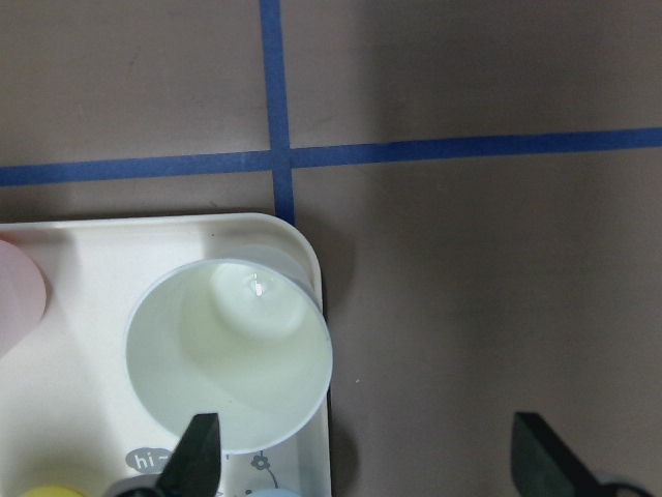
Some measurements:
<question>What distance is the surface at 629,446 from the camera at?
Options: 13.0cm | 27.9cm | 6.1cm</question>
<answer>27.9cm</answer>
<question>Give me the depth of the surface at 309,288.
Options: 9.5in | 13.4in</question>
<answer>9.5in</answer>
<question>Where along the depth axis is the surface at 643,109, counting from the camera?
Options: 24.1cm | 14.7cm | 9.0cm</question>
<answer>24.1cm</answer>
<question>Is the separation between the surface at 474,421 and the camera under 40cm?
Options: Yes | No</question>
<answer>Yes</answer>
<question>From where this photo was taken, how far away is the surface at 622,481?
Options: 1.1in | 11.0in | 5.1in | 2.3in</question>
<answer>11.0in</answer>
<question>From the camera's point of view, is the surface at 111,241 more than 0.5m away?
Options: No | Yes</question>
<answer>No</answer>
